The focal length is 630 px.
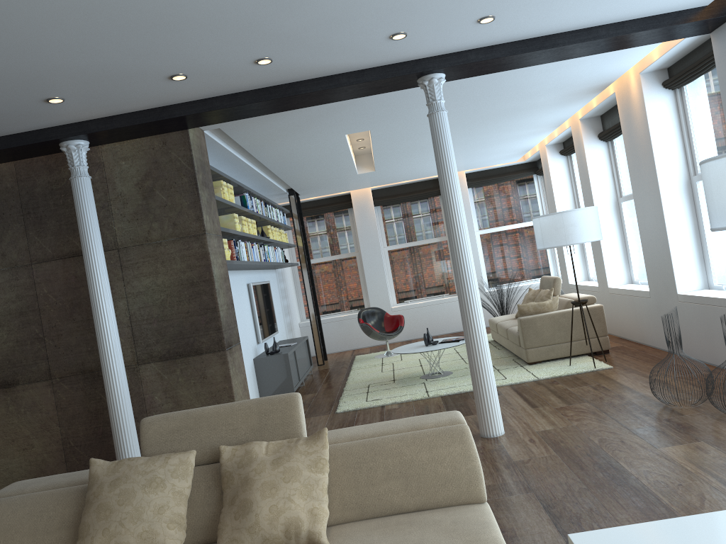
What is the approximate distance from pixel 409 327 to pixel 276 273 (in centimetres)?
294

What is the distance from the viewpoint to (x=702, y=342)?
617 centimetres

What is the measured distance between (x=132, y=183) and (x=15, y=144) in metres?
0.90

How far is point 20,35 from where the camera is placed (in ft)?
10.9

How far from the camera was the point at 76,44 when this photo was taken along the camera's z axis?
355cm

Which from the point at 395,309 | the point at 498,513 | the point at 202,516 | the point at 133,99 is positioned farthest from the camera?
the point at 395,309

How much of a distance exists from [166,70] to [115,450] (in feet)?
9.87

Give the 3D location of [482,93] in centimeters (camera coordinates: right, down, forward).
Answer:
(118, -177, 621)

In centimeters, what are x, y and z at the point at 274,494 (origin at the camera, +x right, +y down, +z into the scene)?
(-37, 93, 264)

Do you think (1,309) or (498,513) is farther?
(1,309)

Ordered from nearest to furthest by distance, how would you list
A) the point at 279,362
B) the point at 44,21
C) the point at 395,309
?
1. the point at 44,21
2. the point at 279,362
3. the point at 395,309

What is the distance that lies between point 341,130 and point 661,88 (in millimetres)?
3354

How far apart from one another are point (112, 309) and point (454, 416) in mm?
3283

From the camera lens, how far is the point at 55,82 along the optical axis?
13.3 ft

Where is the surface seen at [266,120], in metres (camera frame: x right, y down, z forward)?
(-0.89, -1.41, 5.83)

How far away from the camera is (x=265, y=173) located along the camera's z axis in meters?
8.86

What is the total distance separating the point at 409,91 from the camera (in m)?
5.68

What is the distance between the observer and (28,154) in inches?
206

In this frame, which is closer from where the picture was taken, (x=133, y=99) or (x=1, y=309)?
(x=133, y=99)

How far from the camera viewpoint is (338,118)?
6.23m

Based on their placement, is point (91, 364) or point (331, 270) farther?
point (331, 270)

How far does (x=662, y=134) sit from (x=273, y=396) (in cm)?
537

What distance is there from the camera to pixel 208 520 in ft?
9.15
